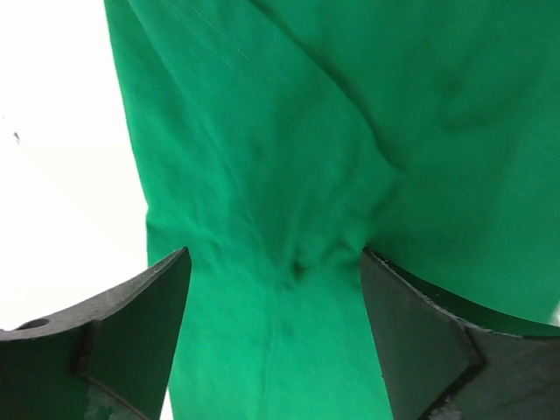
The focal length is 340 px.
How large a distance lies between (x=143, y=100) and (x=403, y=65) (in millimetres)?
114

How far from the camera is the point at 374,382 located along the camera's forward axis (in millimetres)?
185

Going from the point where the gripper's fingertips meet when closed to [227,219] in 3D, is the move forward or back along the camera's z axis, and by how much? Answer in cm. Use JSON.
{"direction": "forward", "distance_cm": 2.1}

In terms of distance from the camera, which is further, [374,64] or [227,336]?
[227,336]

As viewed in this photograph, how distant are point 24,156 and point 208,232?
0.448 ft

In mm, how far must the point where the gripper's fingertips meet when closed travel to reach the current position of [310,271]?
27

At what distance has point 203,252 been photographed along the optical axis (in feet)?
0.610

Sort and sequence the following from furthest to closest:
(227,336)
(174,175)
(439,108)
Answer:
(227,336)
(174,175)
(439,108)

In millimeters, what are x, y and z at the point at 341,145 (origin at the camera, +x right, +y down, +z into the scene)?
(25, -26, 136)

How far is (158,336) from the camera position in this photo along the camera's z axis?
11.1cm

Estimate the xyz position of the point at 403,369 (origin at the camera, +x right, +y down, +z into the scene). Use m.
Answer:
(0.037, 0.047, 0.100)

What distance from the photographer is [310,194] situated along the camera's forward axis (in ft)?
0.495

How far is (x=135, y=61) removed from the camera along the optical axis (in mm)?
153

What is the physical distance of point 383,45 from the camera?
118 millimetres

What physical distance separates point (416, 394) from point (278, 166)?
0.321 ft

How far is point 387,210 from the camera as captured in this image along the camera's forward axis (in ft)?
0.468

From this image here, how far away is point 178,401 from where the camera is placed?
255mm

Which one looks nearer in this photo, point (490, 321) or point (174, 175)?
point (490, 321)

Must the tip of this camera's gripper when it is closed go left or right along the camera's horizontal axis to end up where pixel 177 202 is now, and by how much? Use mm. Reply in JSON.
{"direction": "left", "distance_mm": 51}

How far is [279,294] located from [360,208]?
0.216ft

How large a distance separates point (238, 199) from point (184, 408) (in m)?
0.189

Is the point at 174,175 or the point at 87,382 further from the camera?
the point at 174,175

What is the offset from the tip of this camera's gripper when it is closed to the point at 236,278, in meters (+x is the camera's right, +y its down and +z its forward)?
(-0.021, 0.016, 0.036)

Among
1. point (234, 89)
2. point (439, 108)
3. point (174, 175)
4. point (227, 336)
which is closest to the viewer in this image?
point (439, 108)

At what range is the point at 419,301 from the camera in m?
0.089

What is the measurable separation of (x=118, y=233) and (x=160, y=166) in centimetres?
6.6

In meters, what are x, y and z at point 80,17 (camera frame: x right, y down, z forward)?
(-0.094, -0.092, 0.161)
